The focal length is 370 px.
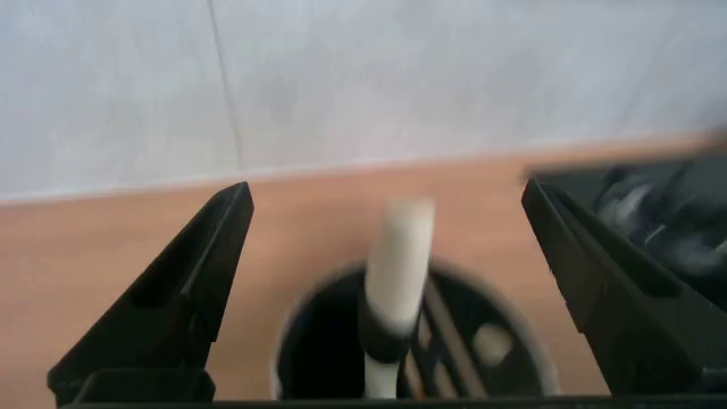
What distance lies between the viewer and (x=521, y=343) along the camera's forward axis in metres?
0.209

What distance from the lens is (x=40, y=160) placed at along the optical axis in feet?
1.957

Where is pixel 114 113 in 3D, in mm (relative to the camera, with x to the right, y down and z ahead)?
(-388, -150, 575)

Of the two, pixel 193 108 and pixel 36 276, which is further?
pixel 193 108

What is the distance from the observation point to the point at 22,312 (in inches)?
16.38

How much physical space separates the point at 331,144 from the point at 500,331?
0.540 meters

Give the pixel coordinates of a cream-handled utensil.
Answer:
(397, 273)

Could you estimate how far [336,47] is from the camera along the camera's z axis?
59.1cm

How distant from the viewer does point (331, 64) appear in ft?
1.987

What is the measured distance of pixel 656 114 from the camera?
87.7 centimetres

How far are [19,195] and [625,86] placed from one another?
1162 millimetres

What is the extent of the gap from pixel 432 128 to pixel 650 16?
18.33 inches

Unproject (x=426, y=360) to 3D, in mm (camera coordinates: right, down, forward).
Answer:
(35, 82, 199)

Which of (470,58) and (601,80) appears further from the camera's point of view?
(601,80)

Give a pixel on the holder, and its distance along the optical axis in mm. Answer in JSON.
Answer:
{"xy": [302, 340], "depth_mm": 205}

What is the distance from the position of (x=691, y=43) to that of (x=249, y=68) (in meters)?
0.902

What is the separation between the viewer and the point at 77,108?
55.8 cm

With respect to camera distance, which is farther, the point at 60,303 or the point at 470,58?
the point at 470,58

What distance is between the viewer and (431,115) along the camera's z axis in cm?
71.7
